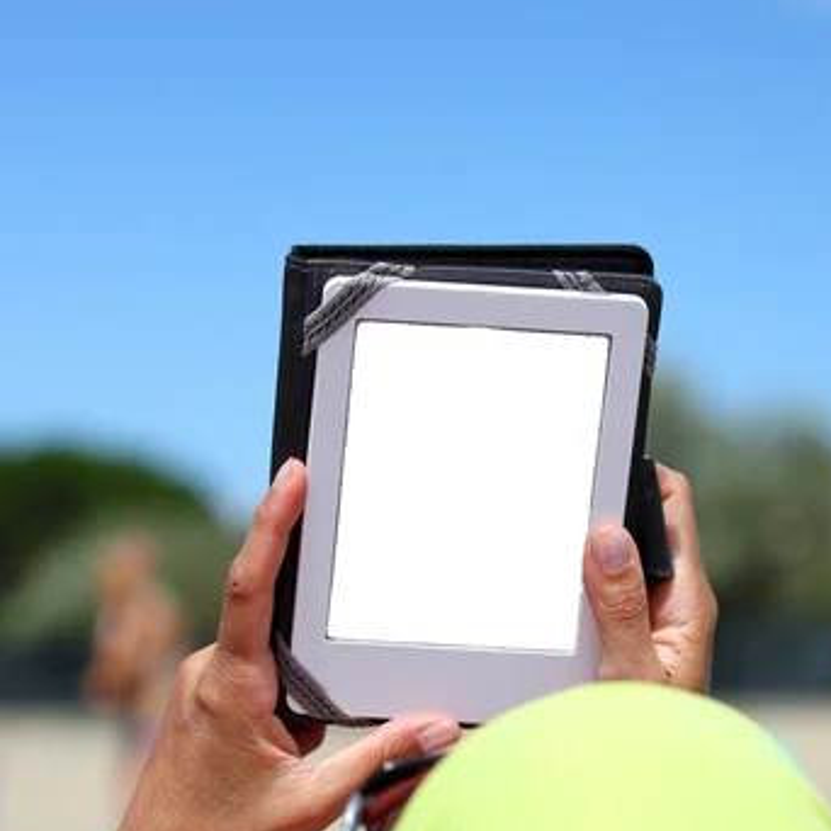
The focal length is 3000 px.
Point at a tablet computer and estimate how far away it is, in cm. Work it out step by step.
Location: (460, 494)
Edge pixels: (377, 718), (538, 275)
Apparent span = √((538 - 377)² + (718 - 275)²) = 471 px
True span ≈ 17.1 cm
Depth = focal length · true span / apparent span = 3000 · 17.1 / 471 = 108.9 cm
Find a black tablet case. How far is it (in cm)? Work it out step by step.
Location: (462, 270)
Edge pixels: (283, 353), (652, 353)
Apparent span = 652 - 283 = 369 px
True span ≈ 13.3 cm
Depth = focal length · true span / apparent span = 3000 · 13.3 / 369 = 108.1 cm
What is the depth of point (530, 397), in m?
1.086
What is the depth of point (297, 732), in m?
1.122
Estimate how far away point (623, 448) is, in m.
1.090
